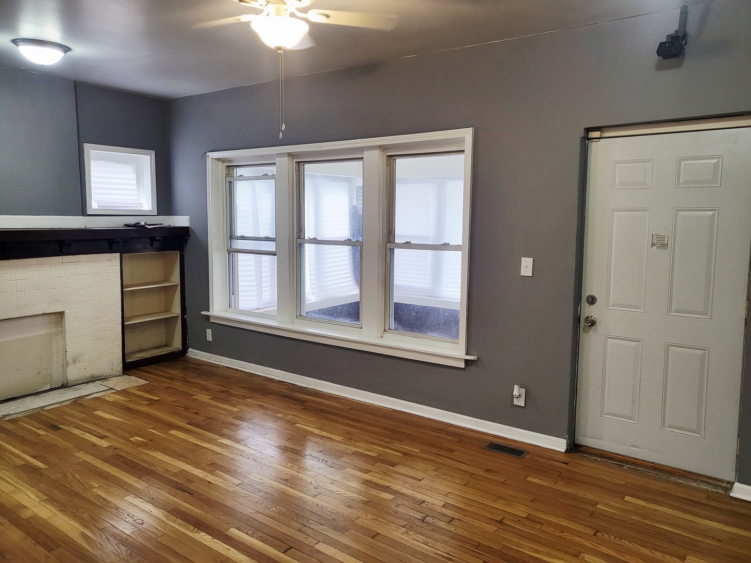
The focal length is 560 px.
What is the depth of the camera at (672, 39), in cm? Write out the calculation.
Opposite edges: (687, 7), (658, 56)
True span ≈ 31.4 cm
Span in pixels = √((687 − 658)² + (56 − 7)²) = 57 px
Distance from the camera = focal length × true span / span in pixels = 560 × 31.4 / 57 = 308.5 cm
